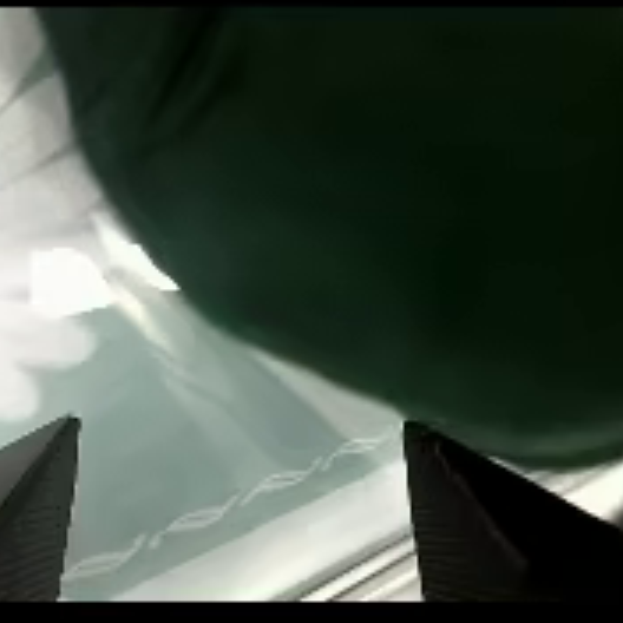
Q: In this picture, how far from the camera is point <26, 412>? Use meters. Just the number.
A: 0.203
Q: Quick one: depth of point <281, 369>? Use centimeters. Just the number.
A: 26.0
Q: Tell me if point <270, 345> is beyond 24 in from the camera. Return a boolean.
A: False
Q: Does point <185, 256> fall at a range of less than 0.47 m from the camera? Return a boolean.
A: True
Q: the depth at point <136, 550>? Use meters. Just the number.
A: 0.260
